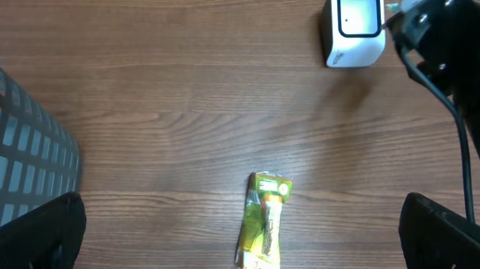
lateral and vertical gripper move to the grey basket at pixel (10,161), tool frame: Left: 19.8 centimetres and down: 8.7 centimetres.
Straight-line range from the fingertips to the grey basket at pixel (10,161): 25.7 centimetres.
